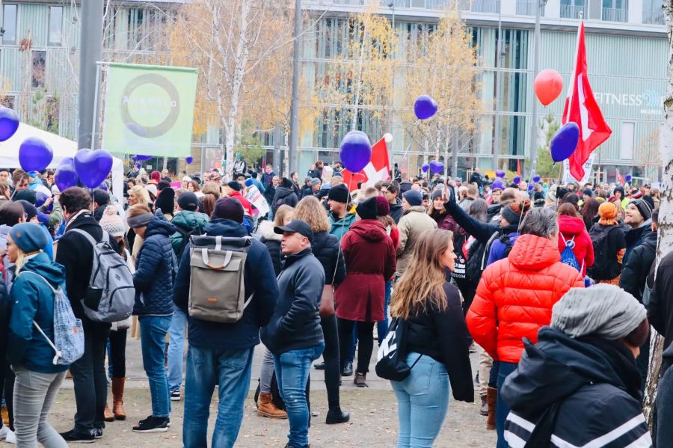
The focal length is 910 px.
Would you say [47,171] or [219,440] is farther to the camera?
[47,171]

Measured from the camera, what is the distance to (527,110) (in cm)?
5744

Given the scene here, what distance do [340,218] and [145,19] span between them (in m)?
44.3

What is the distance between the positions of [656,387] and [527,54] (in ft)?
176

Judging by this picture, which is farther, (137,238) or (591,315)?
(137,238)

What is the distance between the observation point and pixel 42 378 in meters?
5.53

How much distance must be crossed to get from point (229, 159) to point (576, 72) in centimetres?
2408

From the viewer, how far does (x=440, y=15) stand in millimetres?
52844

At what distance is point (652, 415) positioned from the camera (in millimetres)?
5422

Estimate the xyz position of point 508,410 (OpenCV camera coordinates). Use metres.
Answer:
(1.14, 1.24, 6.05)

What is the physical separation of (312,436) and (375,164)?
8.53m

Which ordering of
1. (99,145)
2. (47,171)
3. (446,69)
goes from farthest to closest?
1. (446,69)
2. (47,171)
3. (99,145)

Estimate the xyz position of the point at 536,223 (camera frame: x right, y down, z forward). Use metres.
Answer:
(1.30, 0.00, 5.91)

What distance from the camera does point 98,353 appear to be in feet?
22.4

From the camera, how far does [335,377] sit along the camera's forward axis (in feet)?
24.5

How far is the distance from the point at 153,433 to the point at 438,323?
296 cm

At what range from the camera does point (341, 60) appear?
50.7 metres

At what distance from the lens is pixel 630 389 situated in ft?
10.2

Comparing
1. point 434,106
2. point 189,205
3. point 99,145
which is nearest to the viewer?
point 189,205

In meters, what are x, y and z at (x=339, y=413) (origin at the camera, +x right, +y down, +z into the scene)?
(0.02, 1.58, 7.55)

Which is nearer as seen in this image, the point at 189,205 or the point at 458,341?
the point at 458,341

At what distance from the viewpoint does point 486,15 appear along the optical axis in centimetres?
5634

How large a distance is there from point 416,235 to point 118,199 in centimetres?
535
